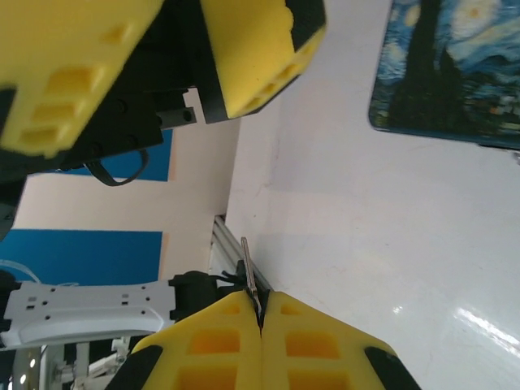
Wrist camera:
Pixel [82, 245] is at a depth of 71 cm.
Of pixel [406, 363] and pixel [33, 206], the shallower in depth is pixel [406, 363].
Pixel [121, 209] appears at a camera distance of 71 cm.
